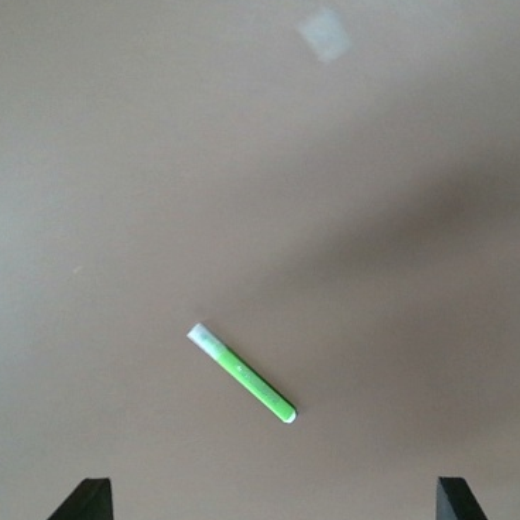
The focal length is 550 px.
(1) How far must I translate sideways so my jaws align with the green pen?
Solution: Probably 6.3 cm to the left.
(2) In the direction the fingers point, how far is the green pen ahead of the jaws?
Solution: Something like 34.2 cm.
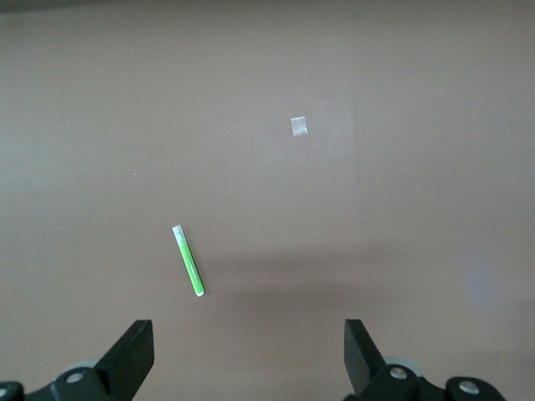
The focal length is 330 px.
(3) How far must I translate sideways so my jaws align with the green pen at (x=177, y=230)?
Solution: Probably 15.4 cm to the left.
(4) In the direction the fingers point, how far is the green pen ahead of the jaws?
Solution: Something like 40.8 cm.
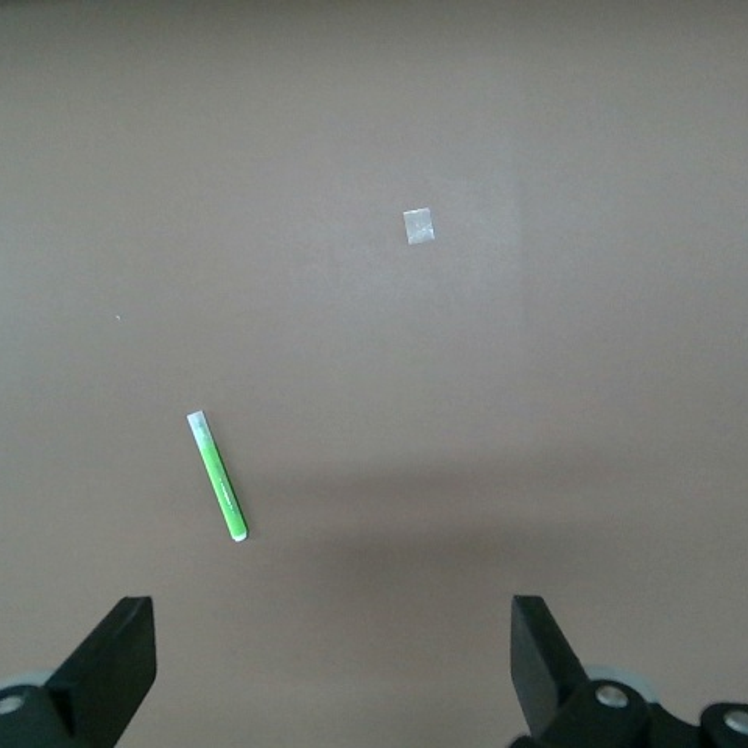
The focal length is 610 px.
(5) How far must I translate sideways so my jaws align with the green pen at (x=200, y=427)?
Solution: Probably 15.5 cm to the left.
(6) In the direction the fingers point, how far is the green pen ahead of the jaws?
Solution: Something like 41.3 cm.
